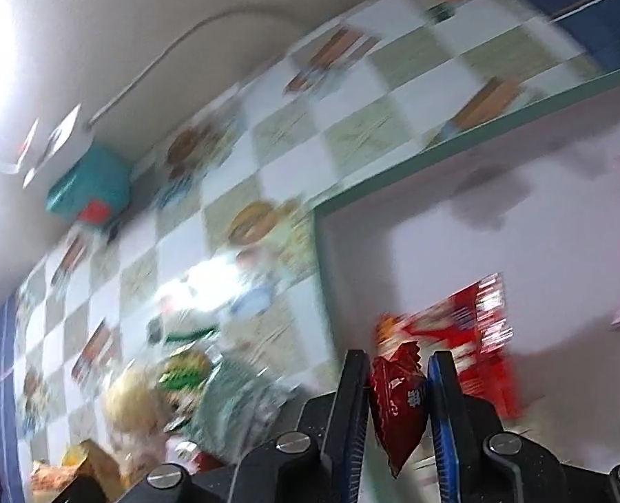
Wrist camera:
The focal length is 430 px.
Does point (406,152) or point (151,133) sit farther from the camera? Point (151,133), by depth.
Is point (234,250) nearer to the camera than point (262,398), or the other way round? The nearer one is point (262,398).
Depth to point (486,188), please. A rough figure will do. Depth: 258mm.
